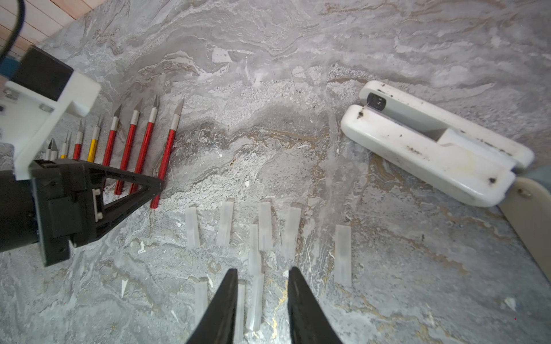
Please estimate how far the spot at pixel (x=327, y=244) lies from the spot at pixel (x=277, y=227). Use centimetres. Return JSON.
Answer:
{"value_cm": 4.6}
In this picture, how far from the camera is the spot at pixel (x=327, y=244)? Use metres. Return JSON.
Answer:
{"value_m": 0.166}
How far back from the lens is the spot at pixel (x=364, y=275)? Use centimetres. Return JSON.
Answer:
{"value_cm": 15.3}
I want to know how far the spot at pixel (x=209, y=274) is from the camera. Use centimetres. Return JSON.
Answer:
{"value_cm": 20.1}
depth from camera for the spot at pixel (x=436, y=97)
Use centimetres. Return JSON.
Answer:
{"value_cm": 15.7}
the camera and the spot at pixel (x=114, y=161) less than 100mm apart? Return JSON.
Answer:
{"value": false}
